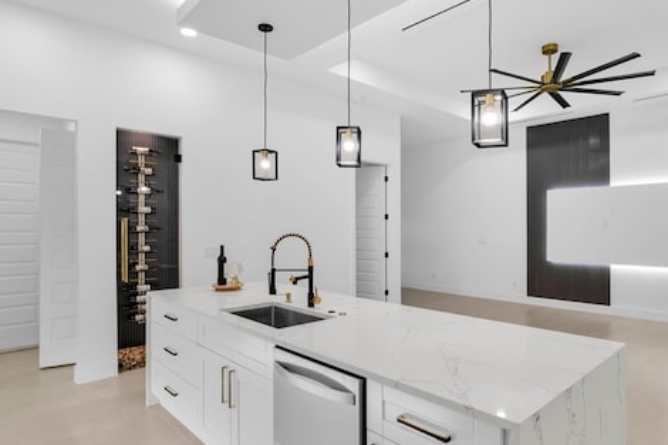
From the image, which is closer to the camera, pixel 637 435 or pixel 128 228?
pixel 637 435

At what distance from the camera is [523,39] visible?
414 cm

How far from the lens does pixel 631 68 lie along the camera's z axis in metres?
4.87

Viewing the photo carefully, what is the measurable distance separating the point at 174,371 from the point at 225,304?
0.59m

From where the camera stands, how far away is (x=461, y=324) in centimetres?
207

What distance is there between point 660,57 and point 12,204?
7.37 meters

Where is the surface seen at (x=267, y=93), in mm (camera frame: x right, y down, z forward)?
(-763, -1534, 5063)

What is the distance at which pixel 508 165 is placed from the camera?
712cm

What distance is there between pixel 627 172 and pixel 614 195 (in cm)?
37

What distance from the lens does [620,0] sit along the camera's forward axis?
3.35 m

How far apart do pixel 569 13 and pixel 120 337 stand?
5.10 m

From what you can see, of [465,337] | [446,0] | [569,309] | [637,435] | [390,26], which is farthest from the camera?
[569,309]

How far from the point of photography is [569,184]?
20.7ft

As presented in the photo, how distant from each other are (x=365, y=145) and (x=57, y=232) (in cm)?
376

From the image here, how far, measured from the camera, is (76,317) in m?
4.14

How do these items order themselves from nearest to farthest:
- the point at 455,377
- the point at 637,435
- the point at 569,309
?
the point at 455,377 < the point at 637,435 < the point at 569,309

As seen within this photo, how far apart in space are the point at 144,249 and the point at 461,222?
220 inches

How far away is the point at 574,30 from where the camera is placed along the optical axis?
391 centimetres

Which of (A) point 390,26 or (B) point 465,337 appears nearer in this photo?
(B) point 465,337

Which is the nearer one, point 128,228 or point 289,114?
point 128,228

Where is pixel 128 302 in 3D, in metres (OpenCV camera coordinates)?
(-1.93, 0.75, 4.19)

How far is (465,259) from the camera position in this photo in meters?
7.78

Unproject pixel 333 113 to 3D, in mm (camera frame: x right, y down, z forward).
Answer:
(10, -1477, 5681)
